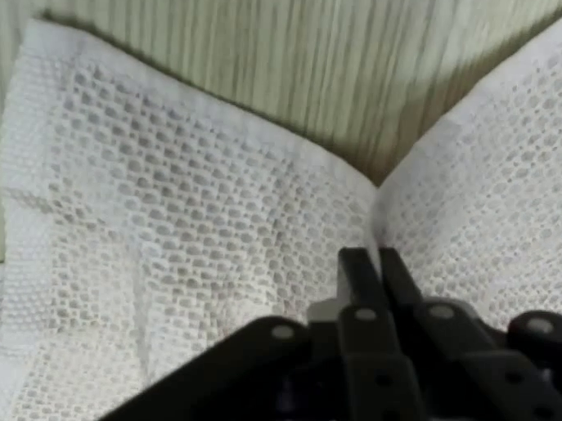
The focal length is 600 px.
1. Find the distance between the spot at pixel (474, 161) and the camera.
19.7cm, roughly.
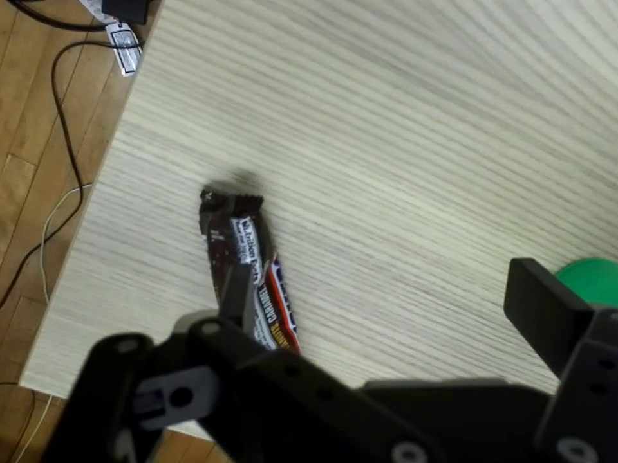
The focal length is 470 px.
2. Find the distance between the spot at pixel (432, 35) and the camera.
21.5cm, roughly.
